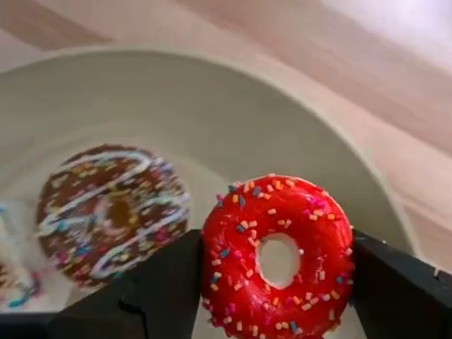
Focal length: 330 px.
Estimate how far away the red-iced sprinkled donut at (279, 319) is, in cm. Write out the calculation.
Actual size ~ 4.2 cm
Opposite edges: (204, 263), (353, 263)
Size in pixels = 353 - 204 = 149 px
Distance = focal length * actual size / size in pixels = 330 * 4.2 / 149 = 9.3 cm
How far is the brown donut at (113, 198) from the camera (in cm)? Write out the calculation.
Actual size ~ 4.6 cm
Opposite edges: (43, 248), (171, 167)
Size in pixels = sqrt((171 - 43)**2 + (248 - 167)**2) = 151 px
Distance = focal length * actual size / size in pixels = 330 * 4.6 / 151 = 10.1 cm
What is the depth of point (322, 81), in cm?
15.8
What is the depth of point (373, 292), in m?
0.085
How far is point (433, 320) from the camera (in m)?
0.063
